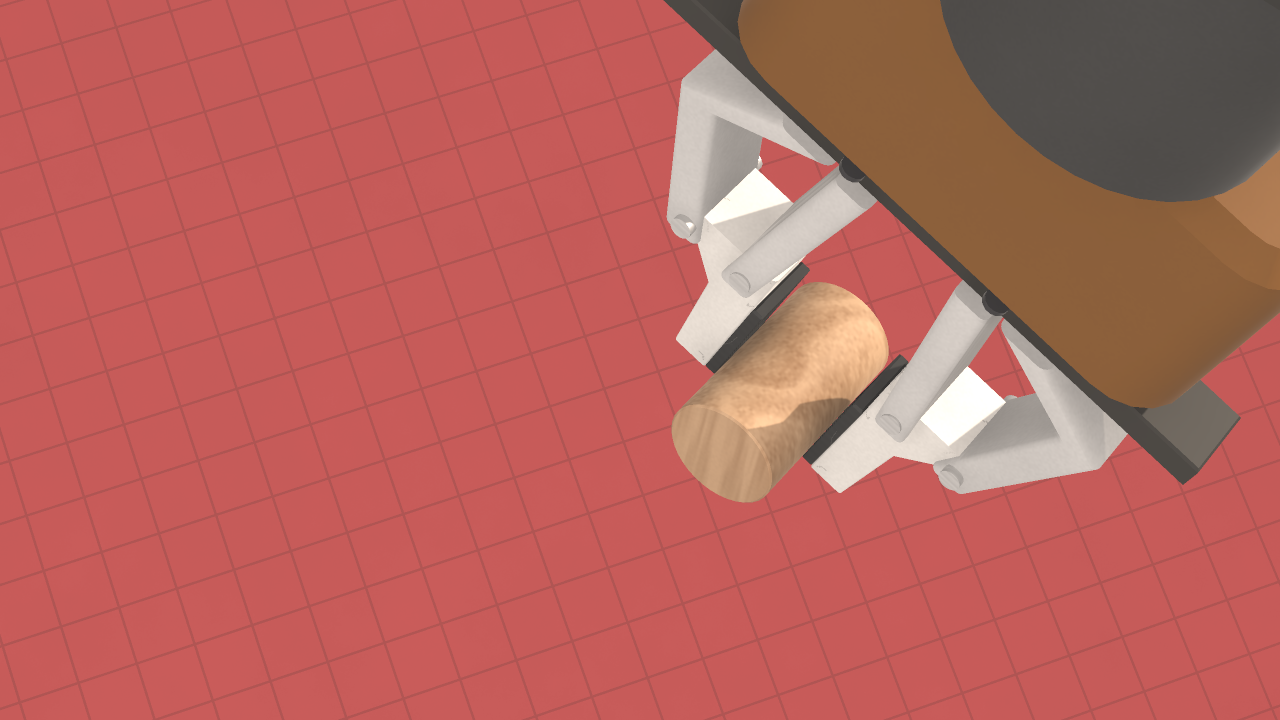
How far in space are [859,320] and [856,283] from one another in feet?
3.206

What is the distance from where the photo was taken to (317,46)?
5.083 feet

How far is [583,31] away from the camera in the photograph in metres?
1.565

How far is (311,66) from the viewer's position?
1.546 meters

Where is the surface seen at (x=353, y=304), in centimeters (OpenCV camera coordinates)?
(-15.2, -2.9, 151.1)

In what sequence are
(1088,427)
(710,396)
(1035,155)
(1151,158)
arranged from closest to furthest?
(1151,158)
(1035,155)
(1088,427)
(710,396)

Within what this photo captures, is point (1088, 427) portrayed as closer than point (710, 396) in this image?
Yes

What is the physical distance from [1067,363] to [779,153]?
3.487 feet

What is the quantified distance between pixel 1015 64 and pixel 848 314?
0.453ft

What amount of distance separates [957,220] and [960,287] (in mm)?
21

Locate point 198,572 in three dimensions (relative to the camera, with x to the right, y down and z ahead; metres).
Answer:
(-0.226, 0.109, 1.465)

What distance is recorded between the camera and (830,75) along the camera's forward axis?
482 millimetres

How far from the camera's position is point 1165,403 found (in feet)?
1.613

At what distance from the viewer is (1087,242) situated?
46.9 centimetres

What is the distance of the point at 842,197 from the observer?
1.649ft

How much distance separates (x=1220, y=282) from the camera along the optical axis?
457mm

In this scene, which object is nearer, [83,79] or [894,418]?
[894,418]
